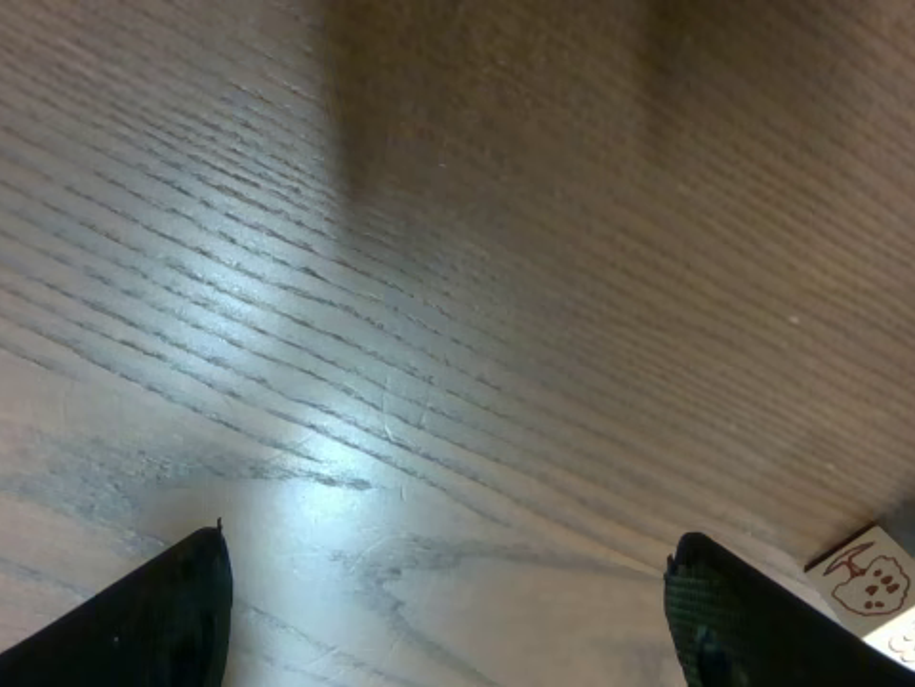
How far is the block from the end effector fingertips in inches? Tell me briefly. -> Distance is 7.0 inches.
